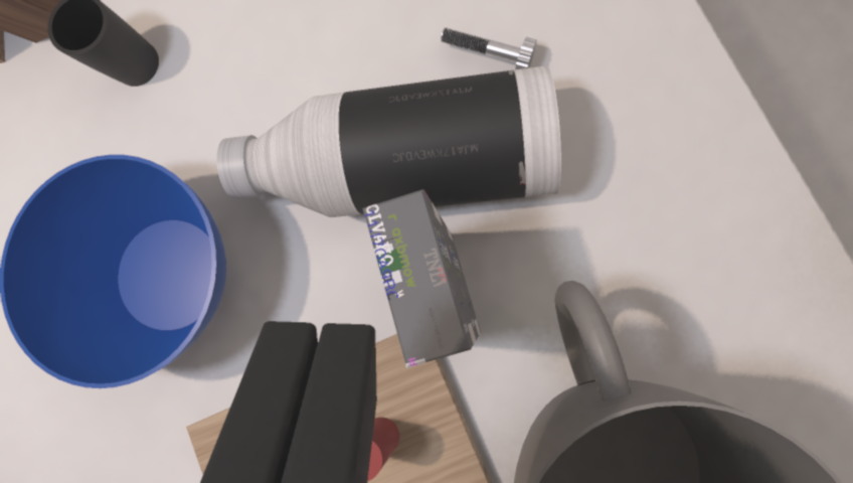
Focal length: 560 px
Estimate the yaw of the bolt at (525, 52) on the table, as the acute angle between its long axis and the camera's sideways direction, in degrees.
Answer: 19°
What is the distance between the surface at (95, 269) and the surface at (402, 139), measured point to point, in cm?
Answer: 18.3 cm
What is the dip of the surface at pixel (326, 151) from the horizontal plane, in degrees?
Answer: 12°
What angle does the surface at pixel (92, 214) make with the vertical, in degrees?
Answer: 25°
